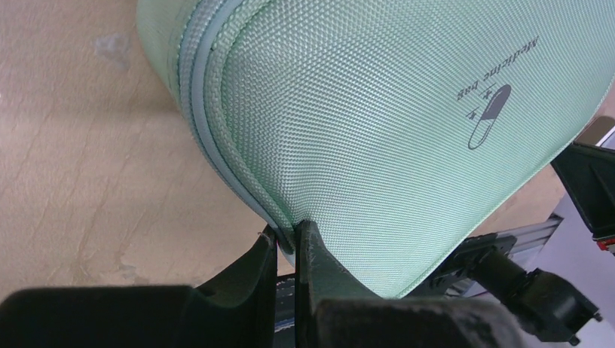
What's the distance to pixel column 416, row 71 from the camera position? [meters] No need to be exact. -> around 0.14 m
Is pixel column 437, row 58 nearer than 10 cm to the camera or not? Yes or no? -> no
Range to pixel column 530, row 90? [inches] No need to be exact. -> around 7 in
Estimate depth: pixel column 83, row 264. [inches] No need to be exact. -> around 8 in
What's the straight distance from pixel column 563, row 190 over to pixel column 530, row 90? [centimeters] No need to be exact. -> around 56 cm
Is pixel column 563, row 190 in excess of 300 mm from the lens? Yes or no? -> yes
